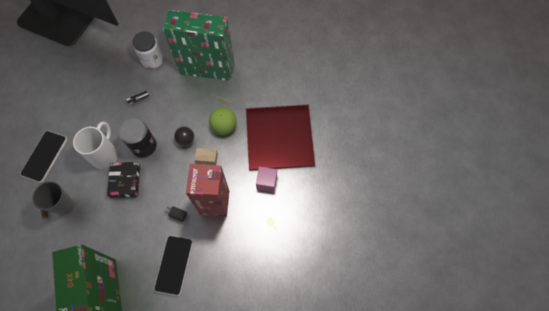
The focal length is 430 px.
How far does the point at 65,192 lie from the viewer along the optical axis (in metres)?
1.117

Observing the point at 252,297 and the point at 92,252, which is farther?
the point at 252,297

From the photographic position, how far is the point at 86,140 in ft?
3.895

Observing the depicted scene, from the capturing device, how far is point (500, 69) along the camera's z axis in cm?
134.0

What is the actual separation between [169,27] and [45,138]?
19.31 inches

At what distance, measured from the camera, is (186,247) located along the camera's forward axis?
1.131m

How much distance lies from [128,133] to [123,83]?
257 mm

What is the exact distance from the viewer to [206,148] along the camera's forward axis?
124.4 cm

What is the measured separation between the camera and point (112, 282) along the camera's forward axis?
1059mm

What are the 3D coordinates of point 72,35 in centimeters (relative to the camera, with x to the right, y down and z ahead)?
(-64.1, -38.2, 138.1)

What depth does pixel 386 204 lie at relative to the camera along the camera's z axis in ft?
3.875

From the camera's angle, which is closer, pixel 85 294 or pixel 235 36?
pixel 85 294

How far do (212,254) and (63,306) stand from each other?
0.368m

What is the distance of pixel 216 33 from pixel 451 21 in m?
0.785

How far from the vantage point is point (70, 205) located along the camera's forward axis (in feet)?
3.796

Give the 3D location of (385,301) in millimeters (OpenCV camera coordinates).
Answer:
(278, 365, 1088)
